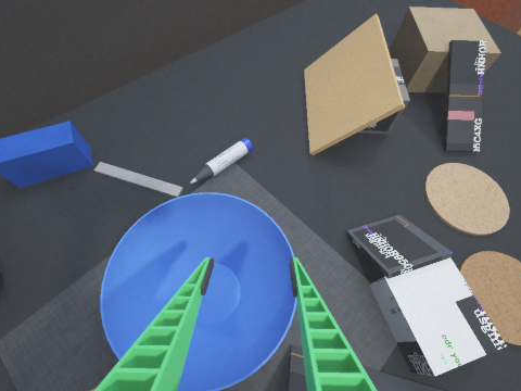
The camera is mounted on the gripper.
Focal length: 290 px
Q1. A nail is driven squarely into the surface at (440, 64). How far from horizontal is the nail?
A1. 0 degrees.

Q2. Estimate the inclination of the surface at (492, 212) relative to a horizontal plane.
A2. 0 degrees.

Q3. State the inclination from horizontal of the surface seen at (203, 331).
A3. 45 degrees.

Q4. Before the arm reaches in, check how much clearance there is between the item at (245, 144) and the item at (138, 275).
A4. 7cm.

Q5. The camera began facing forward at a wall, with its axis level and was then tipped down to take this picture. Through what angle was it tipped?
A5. 62 degrees.

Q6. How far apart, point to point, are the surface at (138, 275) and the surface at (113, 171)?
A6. 16cm.

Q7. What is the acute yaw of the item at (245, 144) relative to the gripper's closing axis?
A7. 43 degrees.

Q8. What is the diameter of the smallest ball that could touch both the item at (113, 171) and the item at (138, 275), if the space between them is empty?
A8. 7cm.

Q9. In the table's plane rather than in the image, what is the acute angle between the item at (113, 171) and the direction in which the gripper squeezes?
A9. 17 degrees.

